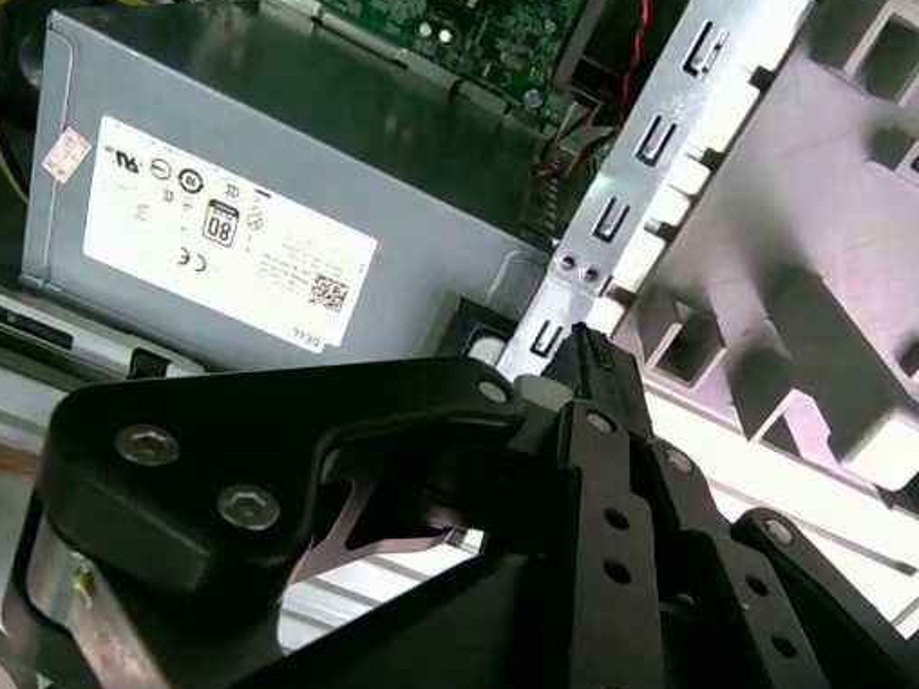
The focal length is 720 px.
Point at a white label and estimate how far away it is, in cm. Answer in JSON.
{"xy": [178, 223], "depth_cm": 20.1}
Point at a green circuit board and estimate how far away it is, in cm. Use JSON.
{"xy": [500, 38], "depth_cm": 29.8}
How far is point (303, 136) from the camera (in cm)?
18.8
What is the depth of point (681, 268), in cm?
36.0
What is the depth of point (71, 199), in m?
0.198
